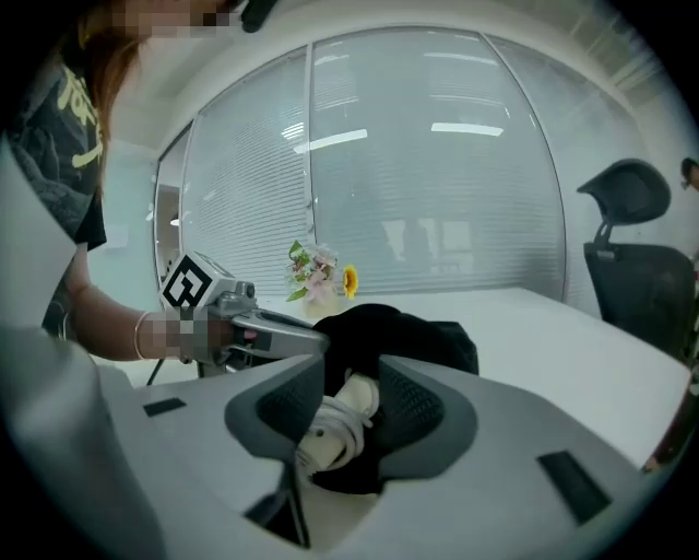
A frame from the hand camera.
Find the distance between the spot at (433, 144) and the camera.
Roughly 48.1 cm

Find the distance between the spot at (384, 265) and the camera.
Roughly 59.7 cm

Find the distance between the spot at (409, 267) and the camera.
Roughly 57.8 cm

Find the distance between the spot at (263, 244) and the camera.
Roughly 69.5 cm

